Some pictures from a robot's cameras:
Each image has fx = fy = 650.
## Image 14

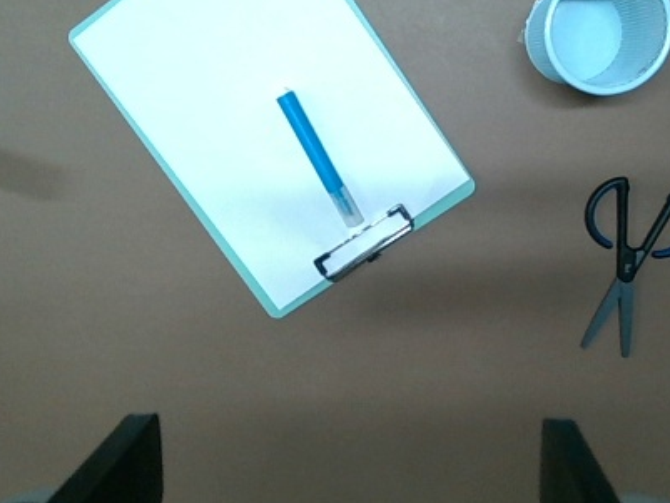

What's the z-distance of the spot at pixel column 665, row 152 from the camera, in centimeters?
52.4 centimetres
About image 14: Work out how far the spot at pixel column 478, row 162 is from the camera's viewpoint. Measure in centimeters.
54.8 centimetres
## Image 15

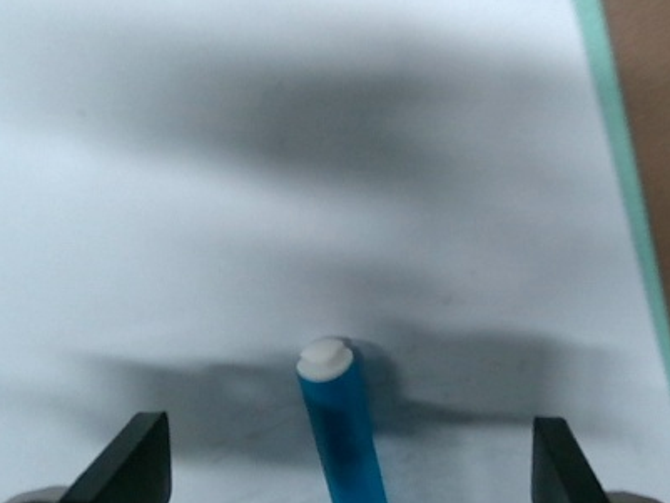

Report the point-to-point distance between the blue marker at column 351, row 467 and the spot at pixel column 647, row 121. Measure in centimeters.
12.1 centimetres
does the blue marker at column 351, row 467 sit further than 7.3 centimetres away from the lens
yes
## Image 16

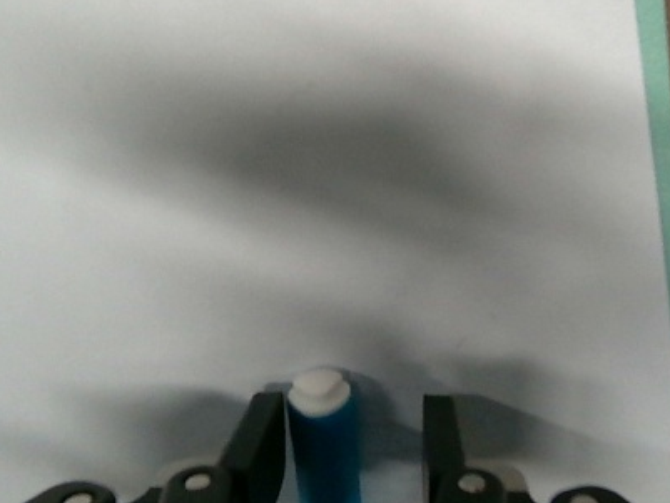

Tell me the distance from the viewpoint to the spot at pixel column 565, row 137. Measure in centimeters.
14.5 centimetres
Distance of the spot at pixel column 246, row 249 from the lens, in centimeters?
16.0 centimetres
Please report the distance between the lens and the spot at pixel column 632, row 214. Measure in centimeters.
14.9 centimetres
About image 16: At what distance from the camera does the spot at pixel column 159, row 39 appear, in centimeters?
14.7 centimetres
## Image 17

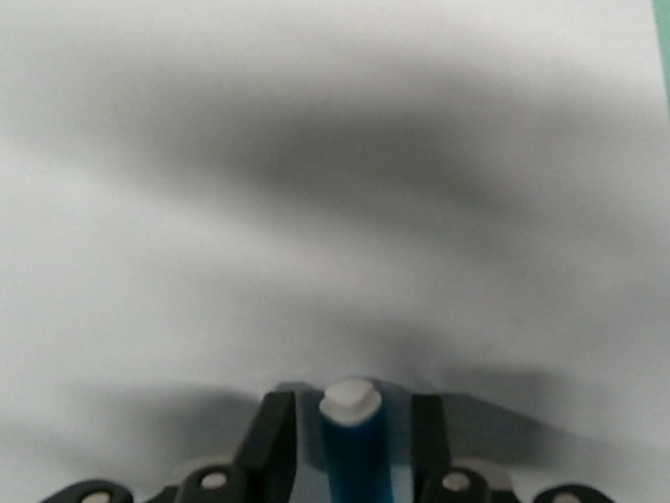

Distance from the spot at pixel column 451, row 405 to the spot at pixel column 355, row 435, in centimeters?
2.7 centimetres
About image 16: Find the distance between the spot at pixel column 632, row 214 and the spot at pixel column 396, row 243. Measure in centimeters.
5.7 centimetres
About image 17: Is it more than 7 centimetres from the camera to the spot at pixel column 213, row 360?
yes
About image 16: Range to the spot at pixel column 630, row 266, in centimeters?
15.3 centimetres
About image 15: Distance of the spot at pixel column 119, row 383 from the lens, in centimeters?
19.2 centimetres
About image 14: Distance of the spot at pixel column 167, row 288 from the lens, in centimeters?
61.5 centimetres
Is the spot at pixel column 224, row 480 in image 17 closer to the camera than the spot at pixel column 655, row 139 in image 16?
yes
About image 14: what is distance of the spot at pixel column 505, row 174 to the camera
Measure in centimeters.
54.7 centimetres
